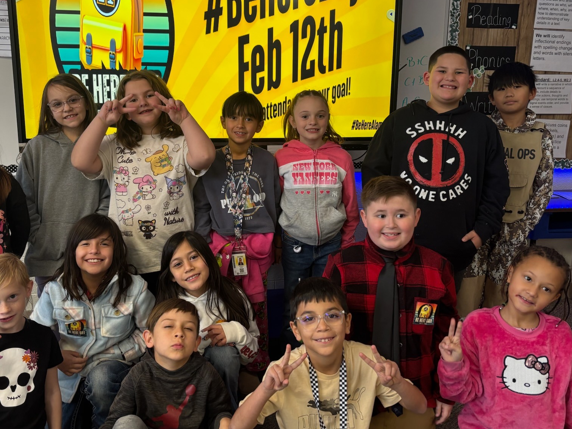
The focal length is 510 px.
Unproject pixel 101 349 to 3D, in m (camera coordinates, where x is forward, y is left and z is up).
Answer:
(1.88, 0.68, -0.49)

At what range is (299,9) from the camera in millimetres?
2754

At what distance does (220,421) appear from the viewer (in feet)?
5.21

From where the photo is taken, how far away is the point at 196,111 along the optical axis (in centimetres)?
278

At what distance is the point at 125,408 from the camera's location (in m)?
1.60

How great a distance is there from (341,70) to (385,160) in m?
0.84

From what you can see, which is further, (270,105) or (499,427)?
(270,105)

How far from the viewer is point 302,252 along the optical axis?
92.4 inches

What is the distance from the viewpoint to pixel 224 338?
1896 millimetres

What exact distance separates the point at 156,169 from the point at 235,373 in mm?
851

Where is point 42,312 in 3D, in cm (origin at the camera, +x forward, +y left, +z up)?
(186, 88, -36)

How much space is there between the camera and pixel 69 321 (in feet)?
6.08

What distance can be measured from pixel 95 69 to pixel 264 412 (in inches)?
76.6

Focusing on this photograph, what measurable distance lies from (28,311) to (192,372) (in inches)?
73.9

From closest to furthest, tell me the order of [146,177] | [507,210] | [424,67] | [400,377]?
[400,377]
[146,177]
[507,210]
[424,67]

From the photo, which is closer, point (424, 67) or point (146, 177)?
point (146, 177)

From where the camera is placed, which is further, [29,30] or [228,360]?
[29,30]

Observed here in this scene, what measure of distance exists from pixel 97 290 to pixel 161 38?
1.43 meters

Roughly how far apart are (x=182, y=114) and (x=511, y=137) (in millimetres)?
1543

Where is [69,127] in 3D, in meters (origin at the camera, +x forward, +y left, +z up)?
(2.13, 0.91, 0.37)

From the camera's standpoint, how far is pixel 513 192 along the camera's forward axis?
246 cm

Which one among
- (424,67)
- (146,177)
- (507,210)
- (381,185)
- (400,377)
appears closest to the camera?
(400,377)

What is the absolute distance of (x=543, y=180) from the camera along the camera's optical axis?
245 cm
